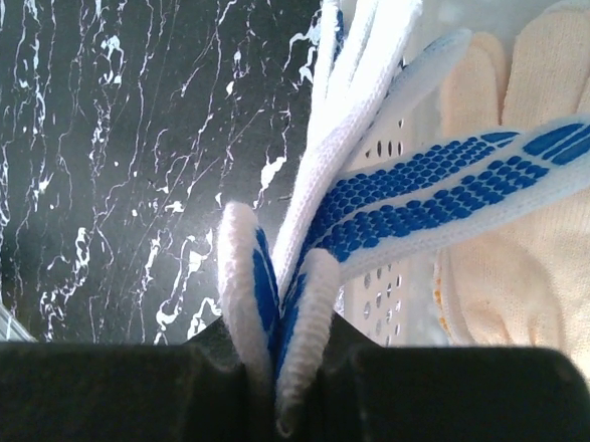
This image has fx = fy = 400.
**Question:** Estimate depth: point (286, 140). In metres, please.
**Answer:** About 0.270 metres from the camera.

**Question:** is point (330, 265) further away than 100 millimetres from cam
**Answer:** Nope.

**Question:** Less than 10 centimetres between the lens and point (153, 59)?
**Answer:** Nope.

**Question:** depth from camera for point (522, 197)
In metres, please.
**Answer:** It's about 0.110 metres away.

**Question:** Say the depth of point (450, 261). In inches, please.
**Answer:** It's 8.0 inches away.

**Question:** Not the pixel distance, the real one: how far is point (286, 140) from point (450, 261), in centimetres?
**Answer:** Around 13.3 centimetres.

